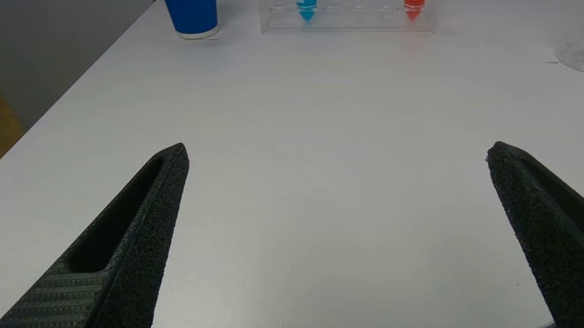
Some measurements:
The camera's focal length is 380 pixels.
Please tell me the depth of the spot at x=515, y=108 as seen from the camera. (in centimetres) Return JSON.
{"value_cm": 36.6}
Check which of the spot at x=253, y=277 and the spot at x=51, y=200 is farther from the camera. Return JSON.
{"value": "spot at x=51, y=200"}
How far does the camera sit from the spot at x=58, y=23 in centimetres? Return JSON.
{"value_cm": 77.4}
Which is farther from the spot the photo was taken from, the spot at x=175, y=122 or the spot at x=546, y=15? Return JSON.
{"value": "spot at x=546, y=15"}
